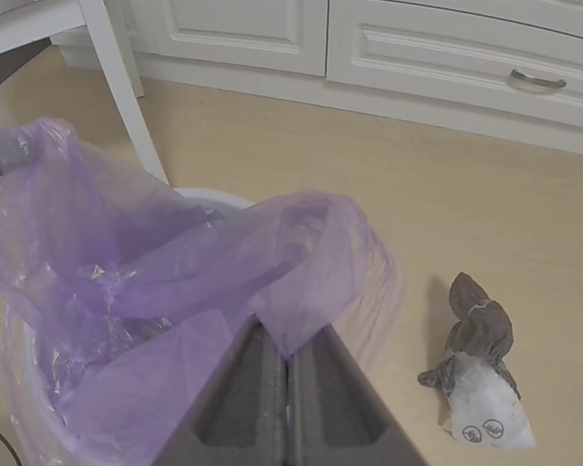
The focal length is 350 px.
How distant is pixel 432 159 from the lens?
0.636 metres

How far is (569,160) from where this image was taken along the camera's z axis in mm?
618

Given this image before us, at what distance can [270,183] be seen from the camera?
0.614 meters

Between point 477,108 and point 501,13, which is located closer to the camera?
point 501,13

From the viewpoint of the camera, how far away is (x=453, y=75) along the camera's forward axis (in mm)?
557

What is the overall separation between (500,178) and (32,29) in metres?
0.762

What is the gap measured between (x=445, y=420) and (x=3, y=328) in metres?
0.631

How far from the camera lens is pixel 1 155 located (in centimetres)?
13.3

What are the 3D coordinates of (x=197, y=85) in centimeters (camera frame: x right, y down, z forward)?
(-23.0, -34.9, 76.8)

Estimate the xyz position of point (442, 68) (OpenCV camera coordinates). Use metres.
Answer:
(0.282, -0.285, 0.553)

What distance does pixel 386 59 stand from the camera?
0.571m

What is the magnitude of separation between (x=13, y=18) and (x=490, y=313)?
1.956 ft

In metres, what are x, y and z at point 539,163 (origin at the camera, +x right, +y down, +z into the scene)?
(0.513, -0.114, 0.619)

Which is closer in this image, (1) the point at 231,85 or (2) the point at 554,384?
(2) the point at 554,384

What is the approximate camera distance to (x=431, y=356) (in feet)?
1.491

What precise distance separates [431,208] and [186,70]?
0.614 metres

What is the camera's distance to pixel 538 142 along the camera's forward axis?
0.630 metres

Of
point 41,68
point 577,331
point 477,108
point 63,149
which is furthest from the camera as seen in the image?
point 41,68

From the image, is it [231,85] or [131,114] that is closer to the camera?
[131,114]

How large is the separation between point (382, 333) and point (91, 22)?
20.14 inches

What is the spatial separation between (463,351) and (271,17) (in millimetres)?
604

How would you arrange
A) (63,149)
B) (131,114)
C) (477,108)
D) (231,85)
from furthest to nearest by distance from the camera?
(231,85)
(477,108)
(131,114)
(63,149)

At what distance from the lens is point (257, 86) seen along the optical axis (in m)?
0.721
